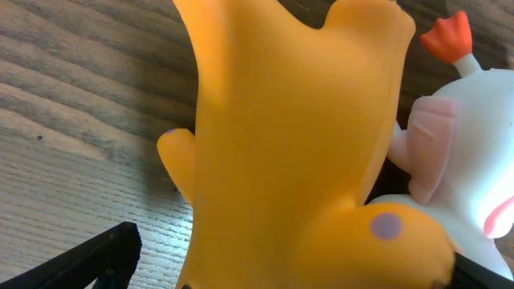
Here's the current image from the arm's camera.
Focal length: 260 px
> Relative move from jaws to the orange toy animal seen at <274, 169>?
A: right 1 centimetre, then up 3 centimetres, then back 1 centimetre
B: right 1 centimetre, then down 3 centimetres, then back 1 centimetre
A
